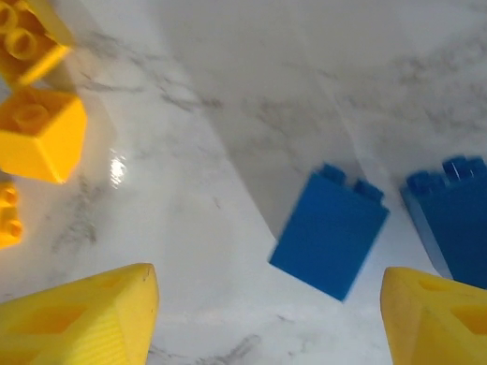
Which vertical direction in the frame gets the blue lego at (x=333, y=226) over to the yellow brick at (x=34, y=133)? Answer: Up.
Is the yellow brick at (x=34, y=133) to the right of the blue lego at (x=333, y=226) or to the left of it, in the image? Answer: Left.
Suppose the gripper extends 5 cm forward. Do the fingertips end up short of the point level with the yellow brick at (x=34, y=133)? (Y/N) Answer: Y.
